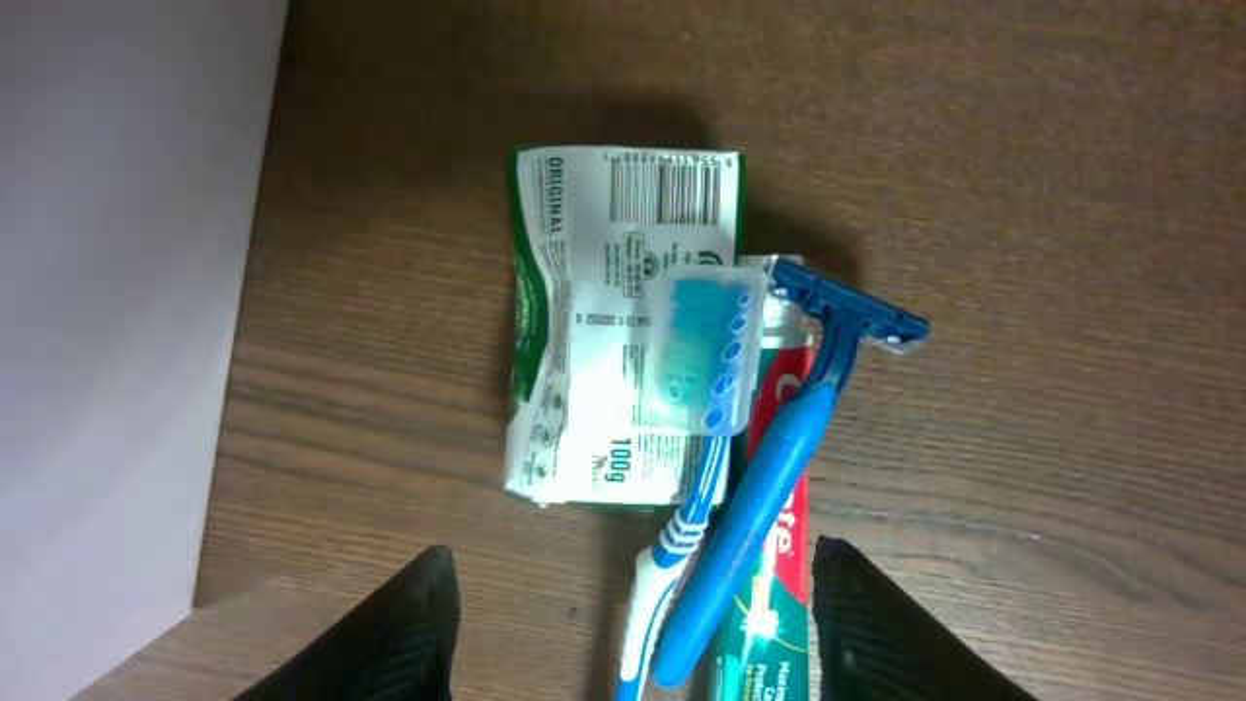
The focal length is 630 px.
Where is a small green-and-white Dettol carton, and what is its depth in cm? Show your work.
Location: (625, 213)
Endpoints: (622, 502), (627, 148)
Apparent size = sqrt((627 - 622)^2 + (502 - 148)^2) = 354 px
Real size ≈ 8.4 cm
Depth = focal length * real size / apparent size = 630 * 8.4 / 354 = 14.9 cm
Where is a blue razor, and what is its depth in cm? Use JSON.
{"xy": [859, 318], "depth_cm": 14.7}
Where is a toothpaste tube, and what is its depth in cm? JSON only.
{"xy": [764, 631], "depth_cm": 16.7}
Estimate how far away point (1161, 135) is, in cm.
16.8
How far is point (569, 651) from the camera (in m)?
0.189
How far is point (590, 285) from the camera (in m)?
0.147
